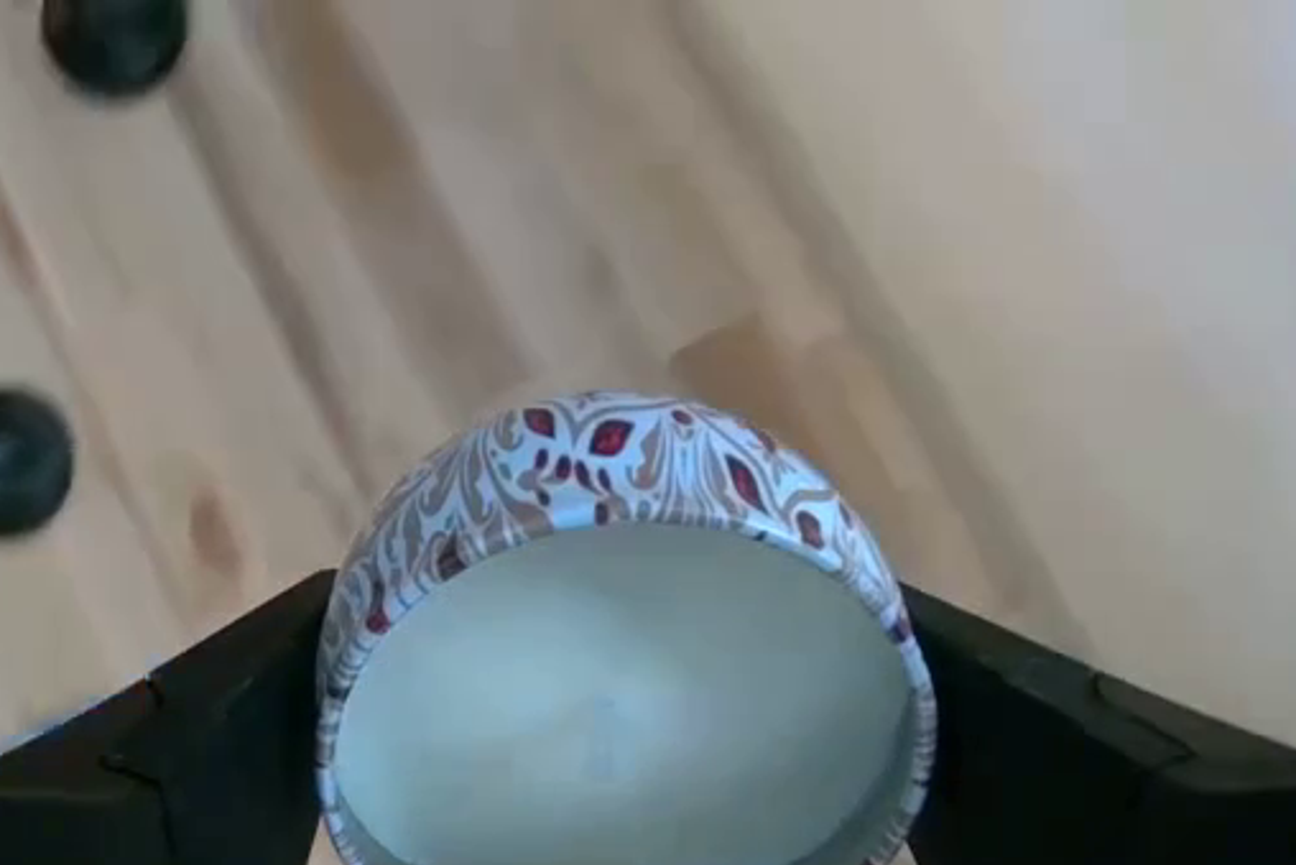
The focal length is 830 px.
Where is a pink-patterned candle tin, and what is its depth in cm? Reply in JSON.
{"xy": [628, 713], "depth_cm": 9.2}
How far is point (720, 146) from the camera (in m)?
0.31
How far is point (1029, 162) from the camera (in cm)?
28.7
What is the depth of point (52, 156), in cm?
36.2
